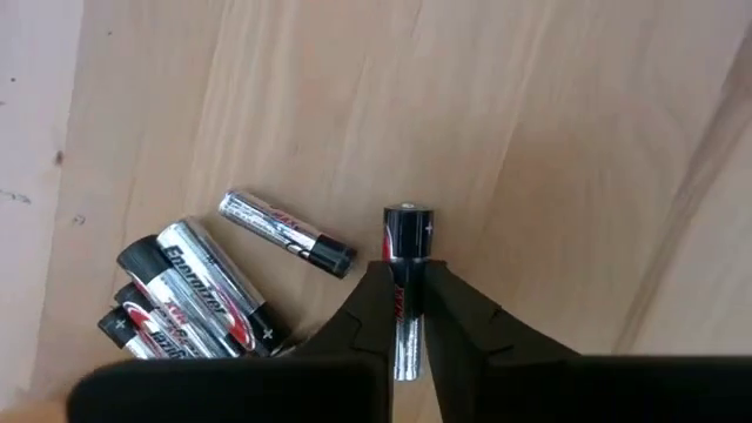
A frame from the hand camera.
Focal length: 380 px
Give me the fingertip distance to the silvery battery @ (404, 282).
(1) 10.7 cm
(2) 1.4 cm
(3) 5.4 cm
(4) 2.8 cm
2
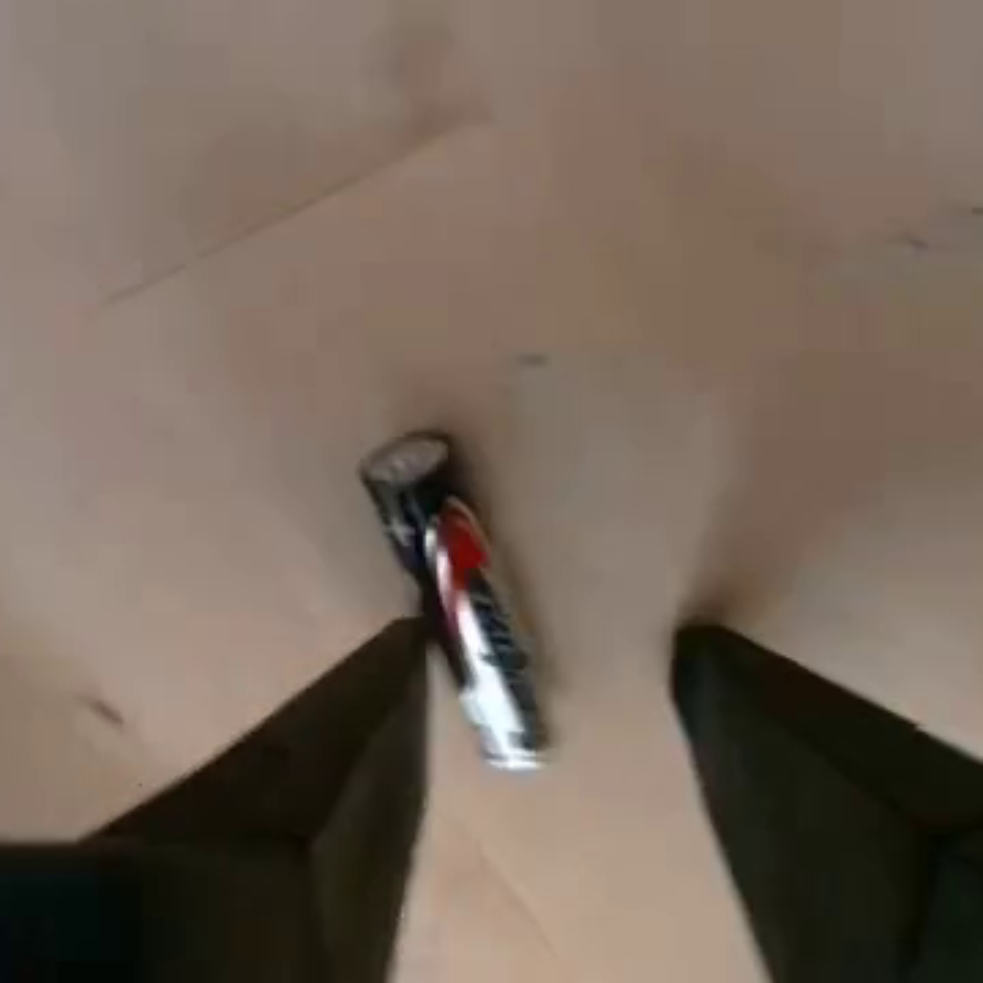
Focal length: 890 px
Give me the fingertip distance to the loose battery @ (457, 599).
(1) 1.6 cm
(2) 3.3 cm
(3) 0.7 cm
2
